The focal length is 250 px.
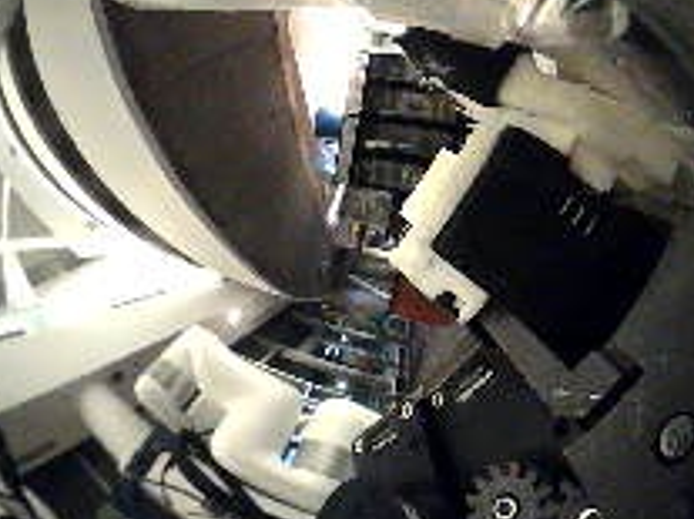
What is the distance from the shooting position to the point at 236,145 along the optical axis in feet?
6.317

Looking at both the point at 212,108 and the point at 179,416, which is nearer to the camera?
the point at 179,416

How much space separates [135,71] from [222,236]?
1.479 metres

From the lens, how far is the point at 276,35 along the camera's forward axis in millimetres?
1773

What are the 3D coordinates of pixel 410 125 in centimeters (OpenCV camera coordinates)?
(83.5, -172.8, 299.3)

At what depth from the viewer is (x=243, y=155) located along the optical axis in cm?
205.4

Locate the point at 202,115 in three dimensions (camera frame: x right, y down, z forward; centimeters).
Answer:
(-101.9, -99.2, 146.9)

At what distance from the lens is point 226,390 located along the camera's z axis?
331 mm

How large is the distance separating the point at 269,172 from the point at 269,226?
61.8cm

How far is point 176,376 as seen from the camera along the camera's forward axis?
35.8cm

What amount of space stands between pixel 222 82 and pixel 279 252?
2121 mm

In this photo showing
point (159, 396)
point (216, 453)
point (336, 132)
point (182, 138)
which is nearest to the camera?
point (216, 453)

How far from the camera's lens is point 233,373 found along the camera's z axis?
0.347 metres

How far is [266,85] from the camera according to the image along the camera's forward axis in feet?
6.500

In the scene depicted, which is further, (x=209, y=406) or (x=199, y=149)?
(x=199, y=149)

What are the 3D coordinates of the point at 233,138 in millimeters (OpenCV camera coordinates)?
(-947, -982, 1858)

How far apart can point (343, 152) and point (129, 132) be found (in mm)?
2573

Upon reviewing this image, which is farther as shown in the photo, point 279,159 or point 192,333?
point 279,159

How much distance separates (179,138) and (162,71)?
1.485 ft

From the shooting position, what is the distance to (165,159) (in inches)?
52.02

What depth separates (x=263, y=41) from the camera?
1672 millimetres

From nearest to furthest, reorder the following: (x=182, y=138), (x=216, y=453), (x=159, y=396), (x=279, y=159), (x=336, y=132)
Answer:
(x=216, y=453)
(x=159, y=396)
(x=182, y=138)
(x=279, y=159)
(x=336, y=132)

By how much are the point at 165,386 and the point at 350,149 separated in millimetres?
3297
